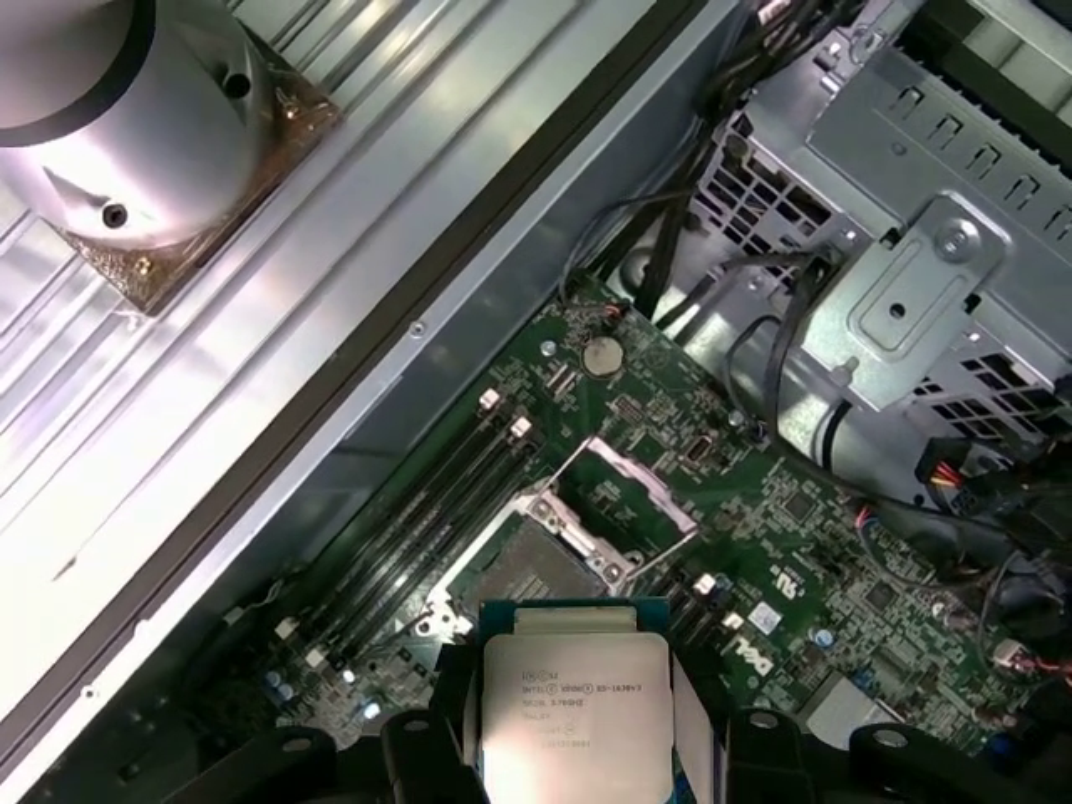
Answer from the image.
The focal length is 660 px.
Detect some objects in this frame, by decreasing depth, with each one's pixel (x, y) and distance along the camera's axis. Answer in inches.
1. black cable: [612, 255], 14.0 in
2. black cable: [706, 283], 14.0 in
3. black cable: [834, 421], 13.2 in
4. green motherboard: [592, 456], 13.2 in
5. black cable: [689, 171], 12.9 in
6. black cable: [865, 540], 12.3 in

